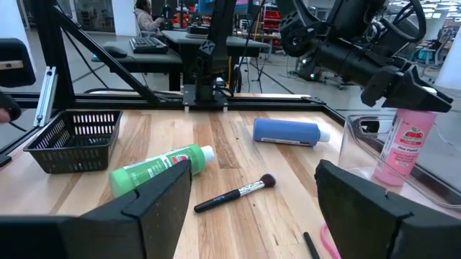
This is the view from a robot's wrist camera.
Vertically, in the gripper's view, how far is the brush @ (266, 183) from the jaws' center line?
down: 0.153 metres
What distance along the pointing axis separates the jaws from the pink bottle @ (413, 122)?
about 0.235 metres
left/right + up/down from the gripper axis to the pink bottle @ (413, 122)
right: 0.264 metres and down: 0.056 metres
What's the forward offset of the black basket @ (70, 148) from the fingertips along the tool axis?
about 0.212 metres
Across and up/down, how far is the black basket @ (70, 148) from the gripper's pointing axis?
left: 0.244 metres and down: 0.089 metres
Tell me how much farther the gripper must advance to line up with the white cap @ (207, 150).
about 0.265 metres
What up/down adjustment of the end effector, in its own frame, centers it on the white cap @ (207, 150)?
down: 0.116 metres
